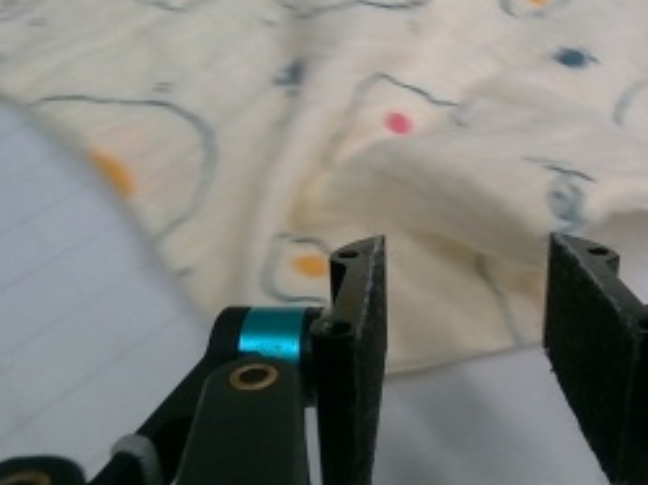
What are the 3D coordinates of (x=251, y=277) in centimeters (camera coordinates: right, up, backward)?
(-1.9, -1.0, -15.7)

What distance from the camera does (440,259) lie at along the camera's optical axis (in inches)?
5.82

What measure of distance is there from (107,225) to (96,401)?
0.05 metres

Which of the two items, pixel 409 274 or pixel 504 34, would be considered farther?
pixel 504 34

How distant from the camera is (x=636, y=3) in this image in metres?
0.21

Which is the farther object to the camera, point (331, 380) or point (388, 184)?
point (388, 184)

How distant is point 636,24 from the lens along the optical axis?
8.12 inches

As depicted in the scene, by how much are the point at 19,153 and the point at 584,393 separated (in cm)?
18.6

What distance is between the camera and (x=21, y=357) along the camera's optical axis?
151 millimetres

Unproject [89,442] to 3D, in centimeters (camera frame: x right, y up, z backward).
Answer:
(-5.3, -4.6, -13.6)

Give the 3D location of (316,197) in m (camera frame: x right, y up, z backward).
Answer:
(-0.002, 0.013, -0.166)

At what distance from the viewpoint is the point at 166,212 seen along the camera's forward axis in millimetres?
175

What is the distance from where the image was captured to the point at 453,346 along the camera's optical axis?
0.14 metres

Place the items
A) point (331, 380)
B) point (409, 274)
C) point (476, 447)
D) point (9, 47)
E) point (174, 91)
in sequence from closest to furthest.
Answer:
1. point (331, 380)
2. point (476, 447)
3. point (409, 274)
4. point (174, 91)
5. point (9, 47)

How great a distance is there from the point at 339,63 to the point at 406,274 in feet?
0.31

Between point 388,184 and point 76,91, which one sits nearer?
point 388,184

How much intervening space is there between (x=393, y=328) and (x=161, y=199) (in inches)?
3.24

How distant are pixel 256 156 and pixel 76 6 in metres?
0.12

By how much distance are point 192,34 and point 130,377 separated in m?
0.14

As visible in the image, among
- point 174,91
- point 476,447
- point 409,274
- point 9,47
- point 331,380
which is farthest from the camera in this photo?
point 9,47

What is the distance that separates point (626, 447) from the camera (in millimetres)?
69

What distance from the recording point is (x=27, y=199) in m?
0.18

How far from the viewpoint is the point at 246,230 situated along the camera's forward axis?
16.7cm
